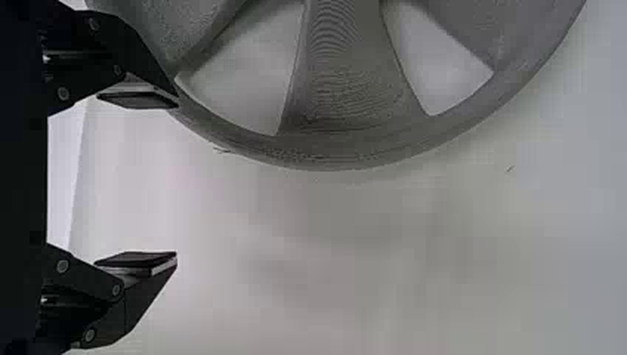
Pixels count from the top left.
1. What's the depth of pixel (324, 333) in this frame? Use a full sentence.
The camera depth at pixel (324, 333) is 229 millimeters.
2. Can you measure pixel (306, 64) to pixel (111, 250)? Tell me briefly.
Straight-line distance, pixel (306, 64) to pixel (111, 250): 197 millimeters.
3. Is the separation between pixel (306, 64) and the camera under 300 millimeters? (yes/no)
Yes
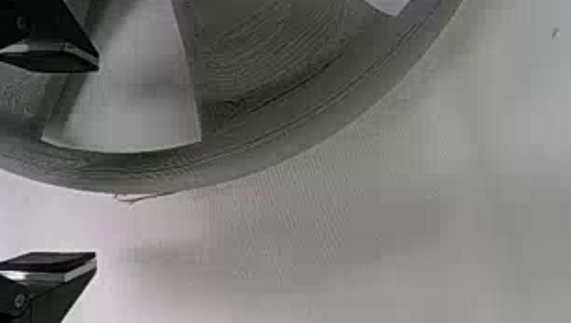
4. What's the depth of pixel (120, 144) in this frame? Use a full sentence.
The camera depth at pixel (120, 144) is 192 millimeters.
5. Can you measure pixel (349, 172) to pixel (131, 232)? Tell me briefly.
Straight-line distance, pixel (349, 172) to pixel (131, 232): 107 millimeters.
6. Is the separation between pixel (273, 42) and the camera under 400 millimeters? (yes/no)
Yes
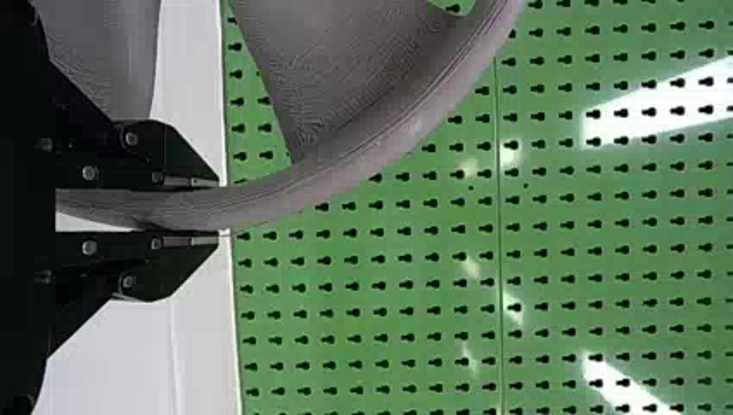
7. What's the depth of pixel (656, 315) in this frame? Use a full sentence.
The camera depth at pixel (656, 315) is 679 millimeters.
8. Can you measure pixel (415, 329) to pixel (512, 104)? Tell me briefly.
Straight-line distance, pixel (415, 329) to pixel (512, 104): 448 millimeters.
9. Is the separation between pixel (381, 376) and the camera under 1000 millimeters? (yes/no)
Yes
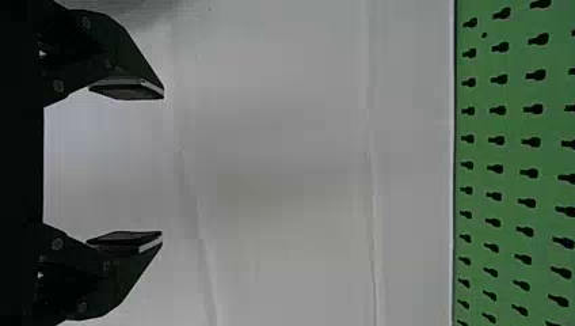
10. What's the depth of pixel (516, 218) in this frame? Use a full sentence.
The camera depth at pixel (516, 218) is 488 millimeters.
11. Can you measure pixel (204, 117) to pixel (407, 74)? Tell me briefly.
Straight-line distance, pixel (204, 117) to pixel (407, 74): 341 millimeters.
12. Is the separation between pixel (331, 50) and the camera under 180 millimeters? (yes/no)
No
